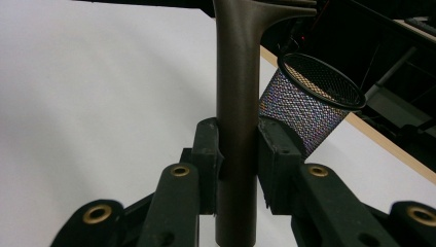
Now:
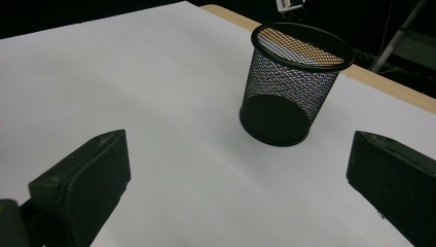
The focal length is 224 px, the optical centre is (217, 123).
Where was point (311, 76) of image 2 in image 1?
[328, 110]
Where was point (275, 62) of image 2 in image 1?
[298, 89]
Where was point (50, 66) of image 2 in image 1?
[53, 37]
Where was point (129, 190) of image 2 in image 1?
[123, 187]
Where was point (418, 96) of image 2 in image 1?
[394, 147]
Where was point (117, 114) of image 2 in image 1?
[120, 104]
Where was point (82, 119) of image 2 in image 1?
[81, 102]
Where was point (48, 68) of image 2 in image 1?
[50, 39]
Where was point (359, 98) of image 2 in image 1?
[348, 138]
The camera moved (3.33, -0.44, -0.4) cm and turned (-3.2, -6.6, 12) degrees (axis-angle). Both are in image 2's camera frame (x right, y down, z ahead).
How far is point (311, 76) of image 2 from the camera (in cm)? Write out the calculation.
In image 1: (328, 110)
Lens distortion: small
Corrected for the turn = (328, 110) rotated by (3.2, 6.6, -12) degrees = (356, 69)
Disparity in x = 356 − 311 = 45 px
Pixels from centre = 356 − 217 = 139 px
Depth = (focal length × move right − pixels from centre × move ahead) ÷ disparity = (224 × 3.33 − 139 × (-0.4)) ÷ 45 = (745.92 − (-55.6)) ÷ 45 = 801.52 ÷ 45 = 17.8 cm
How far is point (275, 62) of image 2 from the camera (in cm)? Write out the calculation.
In image 1: (298, 89)
Lens distortion: small
Corrected for the turn = (298, 89) rotated by (3.2, 6.6, -12) degrees = (319, 54)
Disparity in x = 319 − 275 = 44 px
Pixels from centre = 319 − 217 = 102 px
Depth = (focal length × move right − pixels from centre × move ahead) ÷ disparity = (224 × 3.33 − 102 × (-0.4)) ÷ 44 = (745.92 − (-40.8)) ÷ 44 = 786.72 ÷ 44 = 17.9 cm
